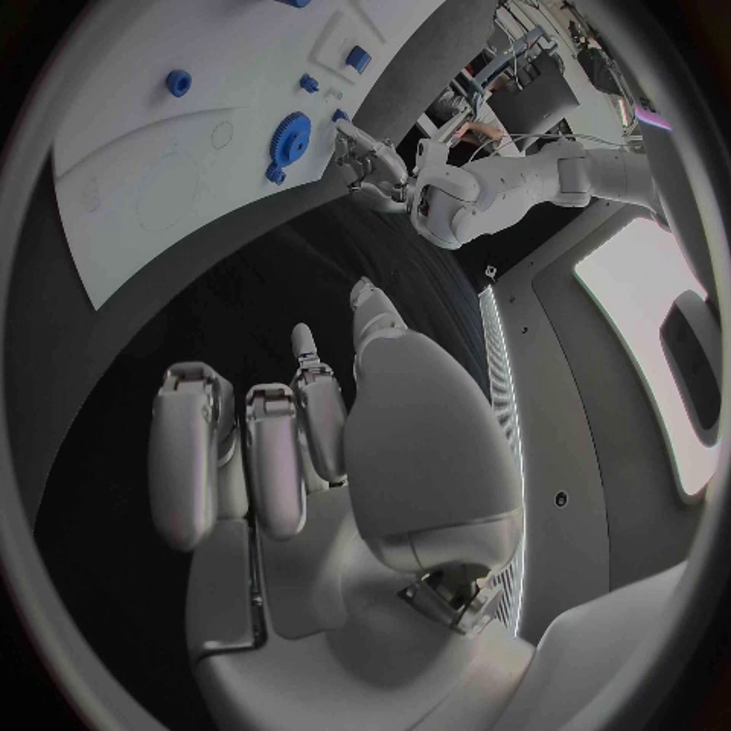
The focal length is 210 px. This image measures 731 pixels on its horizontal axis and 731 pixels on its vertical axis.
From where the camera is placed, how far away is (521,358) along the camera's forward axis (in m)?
1.556

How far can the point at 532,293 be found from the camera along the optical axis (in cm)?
186.2

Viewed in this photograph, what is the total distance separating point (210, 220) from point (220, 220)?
0.024 metres

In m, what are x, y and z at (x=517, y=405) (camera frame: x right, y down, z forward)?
(1.260, 0.263, 1.349)

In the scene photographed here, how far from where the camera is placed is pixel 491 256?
2.562m

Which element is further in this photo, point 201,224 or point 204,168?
point 201,224

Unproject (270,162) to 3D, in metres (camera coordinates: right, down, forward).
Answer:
(-0.109, -0.198, 0.190)

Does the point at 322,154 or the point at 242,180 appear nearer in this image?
the point at 242,180

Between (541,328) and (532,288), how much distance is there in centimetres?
67.0

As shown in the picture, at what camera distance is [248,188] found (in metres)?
0.193

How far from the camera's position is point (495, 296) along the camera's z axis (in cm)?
249.2

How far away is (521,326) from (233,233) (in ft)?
8.020

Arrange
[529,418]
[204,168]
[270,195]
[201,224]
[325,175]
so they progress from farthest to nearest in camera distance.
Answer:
[529,418] → [325,175] → [270,195] → [201,224] → [204,168]

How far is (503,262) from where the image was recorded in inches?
99.59

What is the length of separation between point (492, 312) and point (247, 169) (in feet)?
9.493

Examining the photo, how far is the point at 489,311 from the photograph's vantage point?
7.954 ft

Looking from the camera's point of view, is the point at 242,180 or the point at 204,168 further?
the point at 242,180

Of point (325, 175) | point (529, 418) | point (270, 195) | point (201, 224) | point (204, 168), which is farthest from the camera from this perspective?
point (529, 418)

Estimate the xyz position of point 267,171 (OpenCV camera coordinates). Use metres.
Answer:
(-0.114, -0.191, 0.196)

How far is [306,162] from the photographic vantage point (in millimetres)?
255

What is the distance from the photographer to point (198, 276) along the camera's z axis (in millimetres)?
219

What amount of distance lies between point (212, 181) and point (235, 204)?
5.7 centimetres

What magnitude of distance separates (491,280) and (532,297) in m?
1.025
